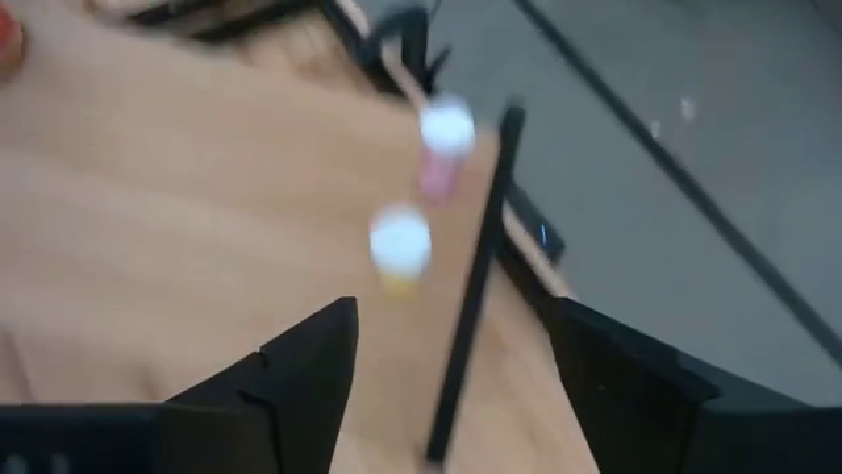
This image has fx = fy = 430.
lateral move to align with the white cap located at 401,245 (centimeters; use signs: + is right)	-1.7
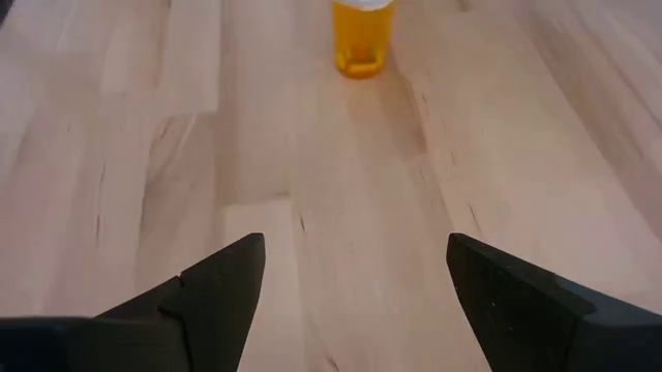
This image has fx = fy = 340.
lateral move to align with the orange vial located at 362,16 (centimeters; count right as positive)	1.0
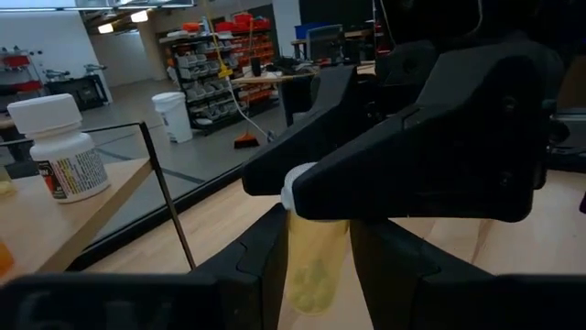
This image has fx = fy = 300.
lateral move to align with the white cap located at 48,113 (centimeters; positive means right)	-15.4
